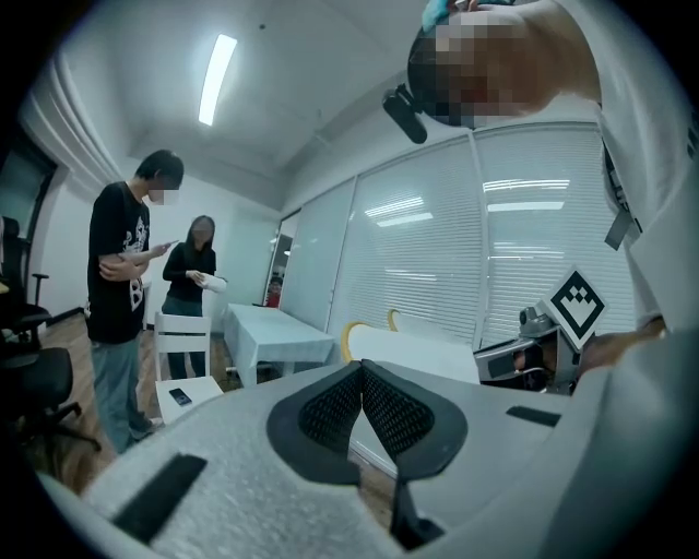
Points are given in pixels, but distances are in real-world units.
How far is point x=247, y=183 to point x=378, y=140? 2.38 meters
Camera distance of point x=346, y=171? 1.62 meters
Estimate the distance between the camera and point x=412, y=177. 1.06 meters
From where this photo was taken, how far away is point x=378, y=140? 1.38 meters
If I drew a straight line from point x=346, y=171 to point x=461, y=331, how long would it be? 1.82 meters
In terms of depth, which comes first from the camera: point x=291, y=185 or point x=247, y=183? Point x=247, y=183
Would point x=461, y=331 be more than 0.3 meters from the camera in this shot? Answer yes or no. Yes
